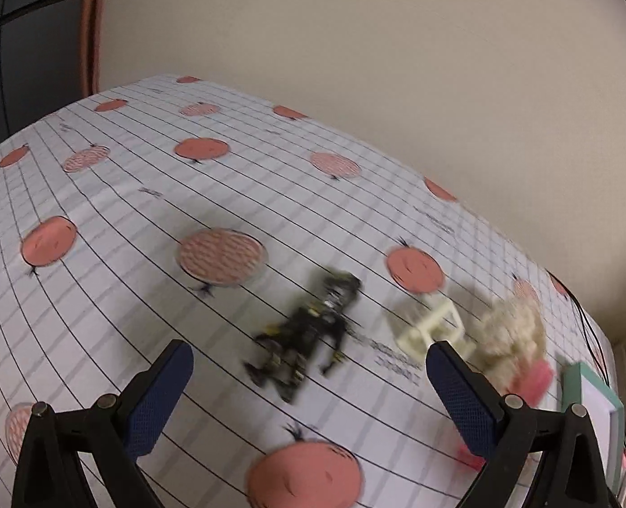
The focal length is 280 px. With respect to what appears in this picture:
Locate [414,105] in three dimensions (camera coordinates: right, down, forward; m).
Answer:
(0.169, -0.250, 0.393)

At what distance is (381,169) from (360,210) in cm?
12.8

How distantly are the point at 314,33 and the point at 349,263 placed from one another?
1.466 feet

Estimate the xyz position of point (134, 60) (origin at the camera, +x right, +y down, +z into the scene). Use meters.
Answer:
(-0.631, -0.703, 0.649)

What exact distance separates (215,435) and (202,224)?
0.571ft

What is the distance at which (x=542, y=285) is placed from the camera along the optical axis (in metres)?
0.33

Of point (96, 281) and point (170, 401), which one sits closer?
point (170, 401)

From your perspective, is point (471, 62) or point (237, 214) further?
point (471, 62)

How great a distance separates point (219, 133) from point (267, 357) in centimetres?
32.3

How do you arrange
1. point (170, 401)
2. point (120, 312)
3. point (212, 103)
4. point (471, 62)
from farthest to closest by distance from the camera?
point (212, 103)
point (471, 62)
point (120, 312)
point (170, 401)

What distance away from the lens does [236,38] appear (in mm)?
465

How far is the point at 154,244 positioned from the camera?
20.5 cm

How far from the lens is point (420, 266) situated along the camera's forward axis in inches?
10.77

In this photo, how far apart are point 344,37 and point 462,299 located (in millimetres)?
461

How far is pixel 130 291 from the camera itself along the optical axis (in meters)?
0.17

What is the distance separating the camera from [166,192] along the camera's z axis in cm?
24.9

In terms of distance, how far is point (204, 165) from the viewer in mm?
293

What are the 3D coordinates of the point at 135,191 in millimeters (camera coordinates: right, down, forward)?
(-185, -67, 239)

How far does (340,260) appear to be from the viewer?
0.25 metres

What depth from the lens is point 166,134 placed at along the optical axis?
325mm

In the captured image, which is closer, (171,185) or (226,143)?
(171,185)

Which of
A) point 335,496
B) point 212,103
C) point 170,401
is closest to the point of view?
point 170,401

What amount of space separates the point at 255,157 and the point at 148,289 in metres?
0.21
